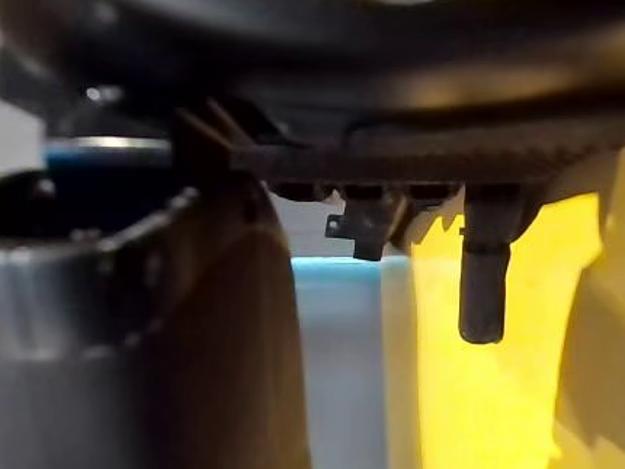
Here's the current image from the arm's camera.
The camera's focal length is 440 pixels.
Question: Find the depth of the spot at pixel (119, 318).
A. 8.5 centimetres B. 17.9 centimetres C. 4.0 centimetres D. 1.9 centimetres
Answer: C

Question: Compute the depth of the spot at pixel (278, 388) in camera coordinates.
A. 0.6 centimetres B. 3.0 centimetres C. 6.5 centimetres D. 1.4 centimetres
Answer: C

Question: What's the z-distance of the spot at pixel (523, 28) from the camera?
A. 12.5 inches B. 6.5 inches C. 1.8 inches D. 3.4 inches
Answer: C

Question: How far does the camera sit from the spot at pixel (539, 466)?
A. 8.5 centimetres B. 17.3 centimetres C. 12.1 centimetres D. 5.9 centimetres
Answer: C

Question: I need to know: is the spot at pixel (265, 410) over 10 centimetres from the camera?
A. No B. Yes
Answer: A

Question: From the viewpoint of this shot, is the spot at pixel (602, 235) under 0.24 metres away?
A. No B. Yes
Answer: B

